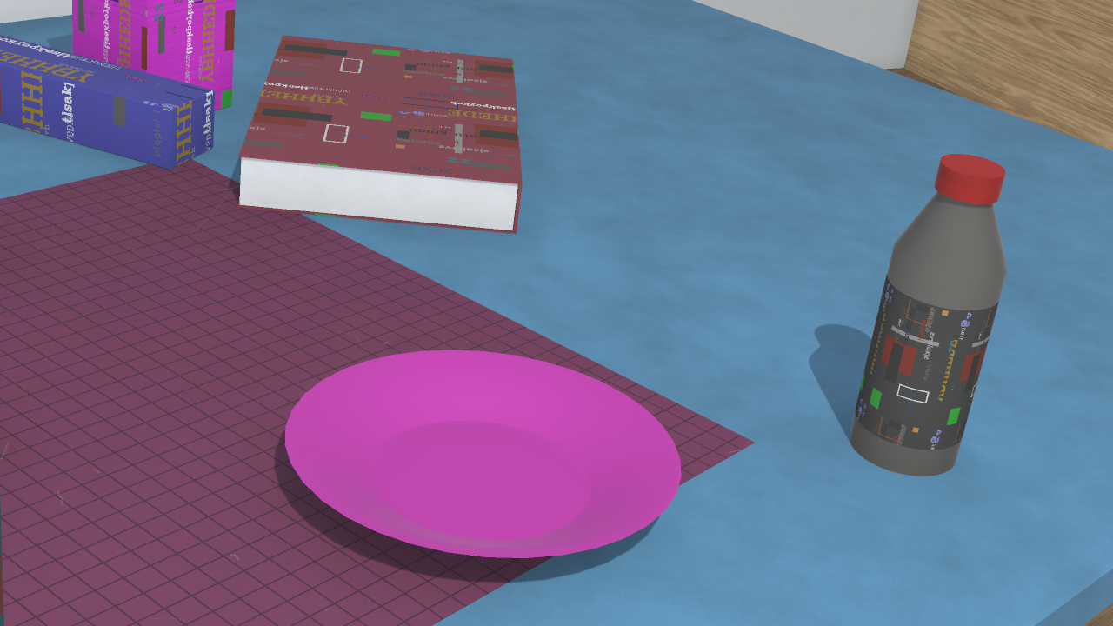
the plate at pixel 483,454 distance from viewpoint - 0.749 m.
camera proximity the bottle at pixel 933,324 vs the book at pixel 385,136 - The bottle.
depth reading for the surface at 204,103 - 1.036 m.
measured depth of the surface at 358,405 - 0.756 m.
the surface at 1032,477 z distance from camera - 0.802 m.
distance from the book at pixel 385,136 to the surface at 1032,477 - 0.452 m.
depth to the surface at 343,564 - 0.666 m.
